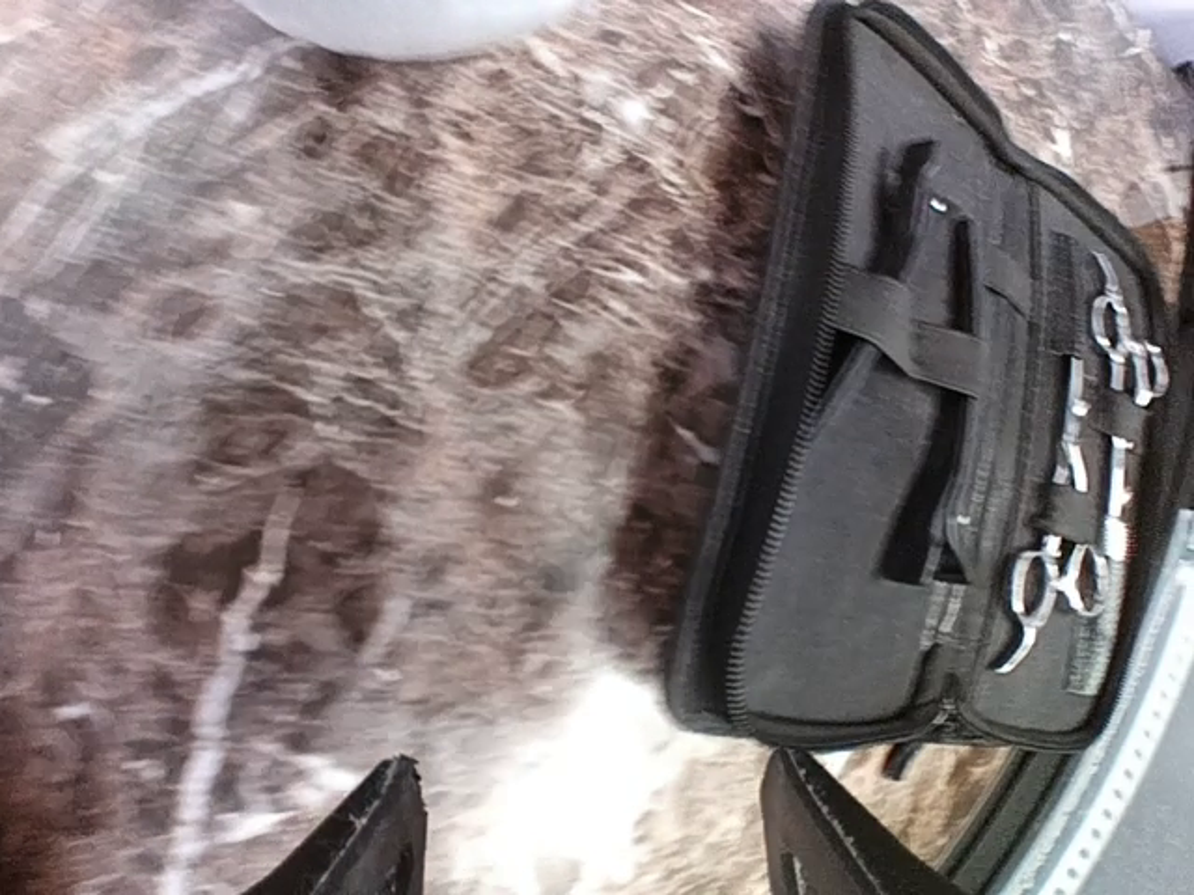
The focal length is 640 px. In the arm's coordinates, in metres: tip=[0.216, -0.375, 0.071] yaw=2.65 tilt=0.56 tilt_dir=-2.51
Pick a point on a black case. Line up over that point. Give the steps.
Black case: at (885, 489)
Going straight down, the gripper lands at: (532, 692)
Offset right in the picture ~ 0.090 m
Offset up in the picture ~ 0.047 m
Picture right, in the arm's axes = (cos(yaw), sin(yaw)) = (cos(2.65), sin(2.65)) = (-0.882, 0.472)
Picture up, in the arm's axes = (-sin(yaw), cos(yaw)) = (-0.472, -0.882)
Move = offset right * picture right + offset up * picture up = 0.090 * (-0.882, 0.472) + 0.047 * (-0.472, -0.882) = (-0.102, 0.001) m
Target = tip + move = (0.216, -0.375) + (-0.102, 0.001) = (0.114, -0.374) m
Distance to move = sqrt((-0.102)**2 + 0.001**2) = 0.102 m
Lined up to begin with (within 0.02 m)? 0.102 >= 0.02, so no
